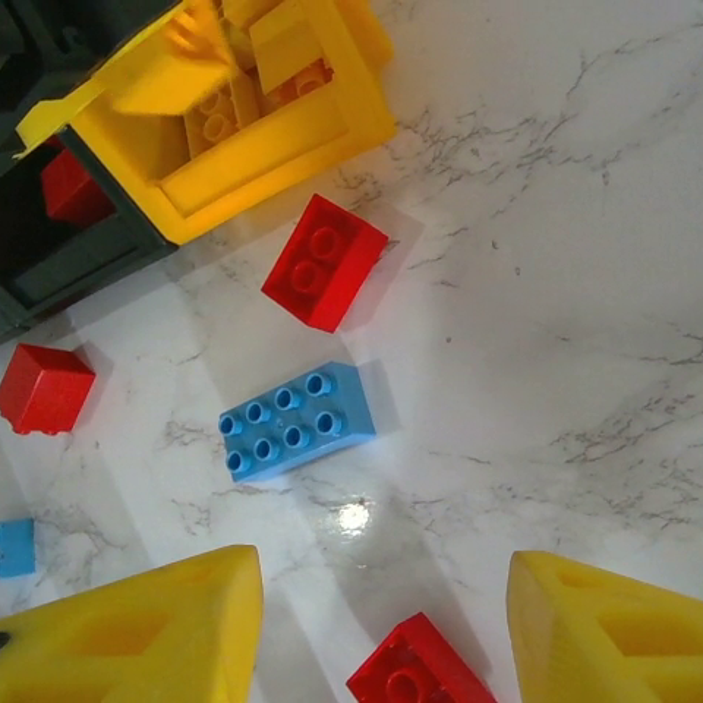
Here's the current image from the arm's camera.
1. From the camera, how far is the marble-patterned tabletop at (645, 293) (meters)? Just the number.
0.195
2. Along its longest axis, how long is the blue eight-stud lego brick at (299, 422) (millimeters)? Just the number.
66
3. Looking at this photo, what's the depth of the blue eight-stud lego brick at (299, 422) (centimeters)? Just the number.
23.4
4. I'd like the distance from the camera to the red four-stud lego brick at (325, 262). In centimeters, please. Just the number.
23.9
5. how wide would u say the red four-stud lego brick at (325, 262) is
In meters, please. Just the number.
0.037
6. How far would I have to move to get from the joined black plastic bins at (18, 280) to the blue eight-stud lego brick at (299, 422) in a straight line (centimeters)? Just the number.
18.5
